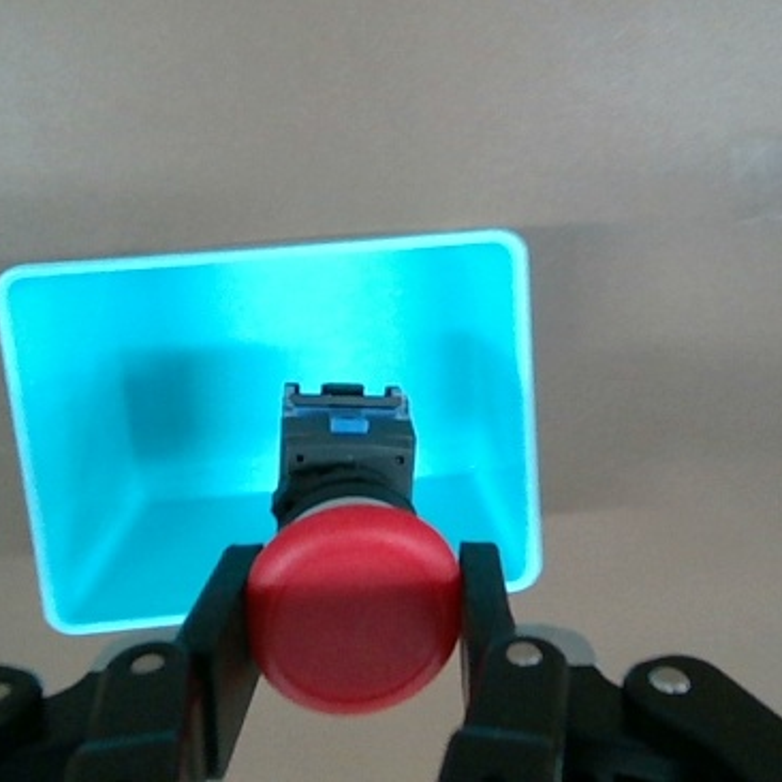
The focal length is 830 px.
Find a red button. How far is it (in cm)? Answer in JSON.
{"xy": [351, 599], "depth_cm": 13.7}
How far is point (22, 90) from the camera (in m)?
0.274
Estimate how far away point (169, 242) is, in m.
0.286
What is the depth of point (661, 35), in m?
0.287
